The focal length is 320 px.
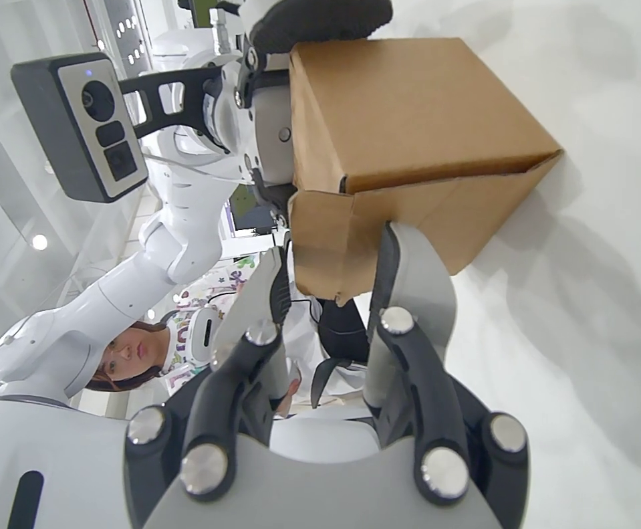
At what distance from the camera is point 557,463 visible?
133 mm

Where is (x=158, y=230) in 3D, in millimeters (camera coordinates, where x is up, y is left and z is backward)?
(56, 249, -498)

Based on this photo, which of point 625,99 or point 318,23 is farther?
point 318,23

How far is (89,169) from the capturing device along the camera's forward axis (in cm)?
15.0

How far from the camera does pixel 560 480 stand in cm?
13.2

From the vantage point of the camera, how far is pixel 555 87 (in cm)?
9.5

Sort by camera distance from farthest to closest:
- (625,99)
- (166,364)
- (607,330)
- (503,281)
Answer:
(166,364) > (503,281) > (607,330) > (625,99)

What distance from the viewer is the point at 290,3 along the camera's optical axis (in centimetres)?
11.0

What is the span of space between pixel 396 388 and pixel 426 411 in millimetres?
14

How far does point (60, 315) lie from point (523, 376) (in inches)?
24.27

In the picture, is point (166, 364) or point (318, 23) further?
point (166, 364)

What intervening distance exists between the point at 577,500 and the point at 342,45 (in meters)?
0.218

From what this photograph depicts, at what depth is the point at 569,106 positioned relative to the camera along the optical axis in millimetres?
91

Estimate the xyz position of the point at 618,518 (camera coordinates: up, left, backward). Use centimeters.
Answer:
(-9.5, -10.9, -10.4)

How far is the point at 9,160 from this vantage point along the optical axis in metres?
3.893

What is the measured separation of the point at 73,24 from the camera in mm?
4616

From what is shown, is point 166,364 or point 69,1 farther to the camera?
point 69,1

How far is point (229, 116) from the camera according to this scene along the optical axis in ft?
0.639

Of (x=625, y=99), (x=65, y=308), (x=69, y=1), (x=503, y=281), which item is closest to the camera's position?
(x=625, y=99)

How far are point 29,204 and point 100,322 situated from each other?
5.192m

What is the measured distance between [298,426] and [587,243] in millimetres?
492

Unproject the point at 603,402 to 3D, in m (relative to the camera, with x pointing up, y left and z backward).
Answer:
(-0.049, -0.100, -0.104)

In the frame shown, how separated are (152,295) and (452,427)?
22.33 inches
